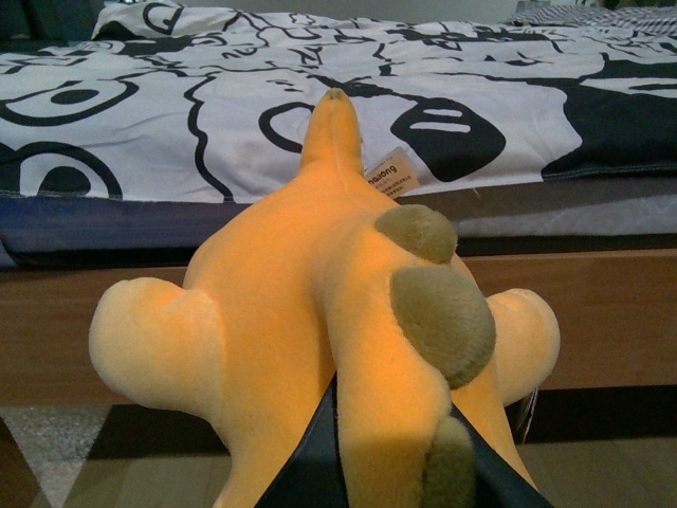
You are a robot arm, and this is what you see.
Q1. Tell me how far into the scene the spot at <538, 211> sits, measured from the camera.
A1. ~0.314 metres.

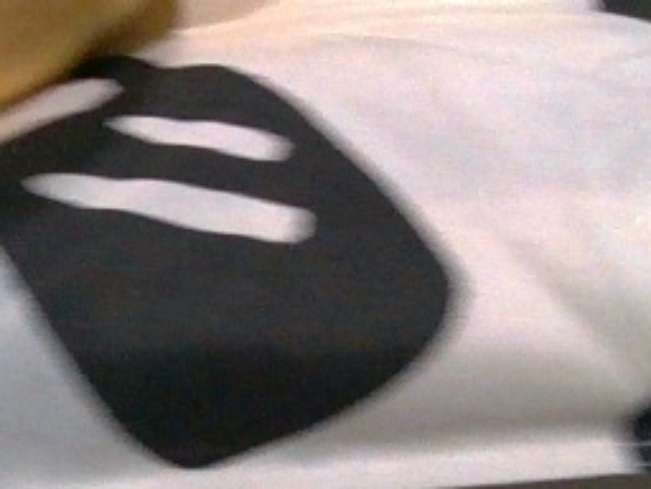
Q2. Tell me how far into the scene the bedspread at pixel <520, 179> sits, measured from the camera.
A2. ~0.189 metres.

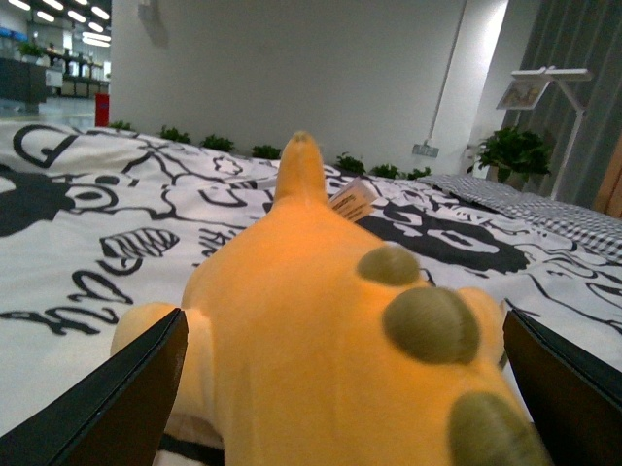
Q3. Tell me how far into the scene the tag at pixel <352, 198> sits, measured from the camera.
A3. ~0.258 metres.

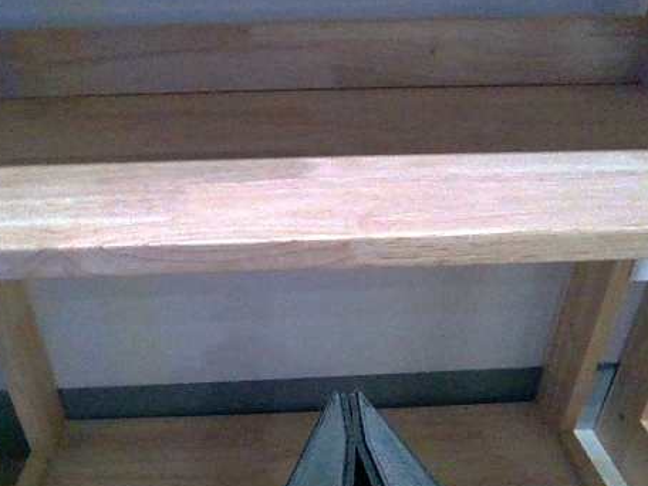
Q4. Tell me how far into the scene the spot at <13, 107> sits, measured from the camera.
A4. ~0.482 metres.

